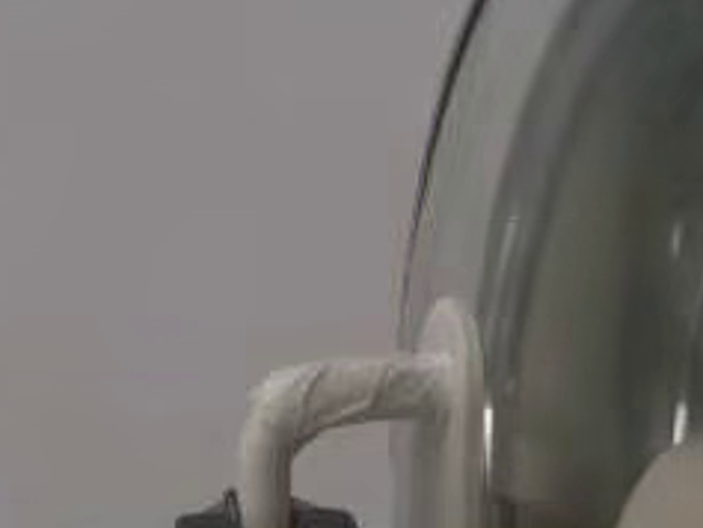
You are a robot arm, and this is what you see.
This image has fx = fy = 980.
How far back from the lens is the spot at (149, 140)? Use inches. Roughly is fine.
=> 18 in.
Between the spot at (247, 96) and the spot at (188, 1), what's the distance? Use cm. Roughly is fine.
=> 5 cm.
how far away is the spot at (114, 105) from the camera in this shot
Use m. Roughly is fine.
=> 0.46 m.
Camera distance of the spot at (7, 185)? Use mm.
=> 453 mm.
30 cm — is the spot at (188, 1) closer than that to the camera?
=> No.
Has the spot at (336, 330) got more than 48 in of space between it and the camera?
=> No.
